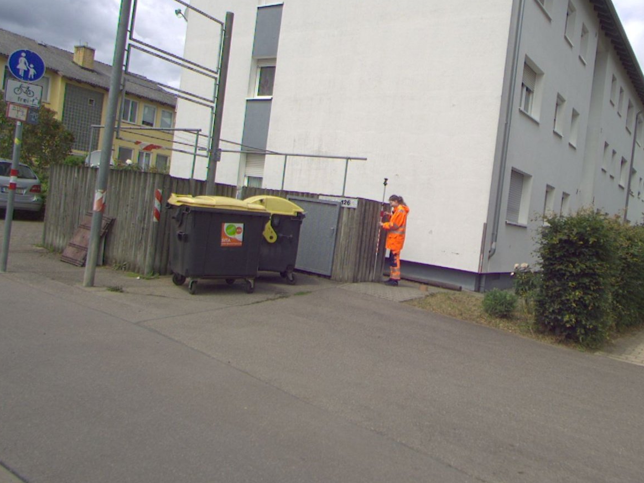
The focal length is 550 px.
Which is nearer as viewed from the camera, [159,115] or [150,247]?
[150,247]

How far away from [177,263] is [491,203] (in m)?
7.02

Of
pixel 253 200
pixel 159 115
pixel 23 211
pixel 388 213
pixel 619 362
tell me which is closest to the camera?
pixel 619 362

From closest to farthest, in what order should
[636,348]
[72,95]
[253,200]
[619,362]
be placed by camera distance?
[619,362]
[636,348]
[253,200]
[72,95]

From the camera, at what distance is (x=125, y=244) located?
9.53 meters

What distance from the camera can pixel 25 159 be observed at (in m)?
19.3

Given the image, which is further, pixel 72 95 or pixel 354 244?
pixel 72 95

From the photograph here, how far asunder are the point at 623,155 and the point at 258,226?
22107mm

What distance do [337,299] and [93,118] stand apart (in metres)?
34.6

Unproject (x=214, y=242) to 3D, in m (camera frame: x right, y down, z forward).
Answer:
(-1.47, 0.00, 8.00)

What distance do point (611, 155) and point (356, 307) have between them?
18532mm

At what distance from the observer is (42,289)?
7.61m

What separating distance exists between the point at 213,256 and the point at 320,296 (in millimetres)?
1925

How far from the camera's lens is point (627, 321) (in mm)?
9236

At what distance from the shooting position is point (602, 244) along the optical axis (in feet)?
23.4

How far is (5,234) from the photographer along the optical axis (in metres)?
13.1

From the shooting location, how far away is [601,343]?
25.4 ft

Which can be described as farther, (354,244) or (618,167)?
(618,167)

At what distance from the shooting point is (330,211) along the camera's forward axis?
426 inches

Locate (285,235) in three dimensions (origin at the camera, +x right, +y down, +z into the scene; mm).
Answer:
(-589, -96, 9444)

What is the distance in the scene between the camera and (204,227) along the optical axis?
790cm

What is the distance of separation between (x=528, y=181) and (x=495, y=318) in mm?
6878

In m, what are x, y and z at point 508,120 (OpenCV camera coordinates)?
(4.34, -2.72, 12.17)
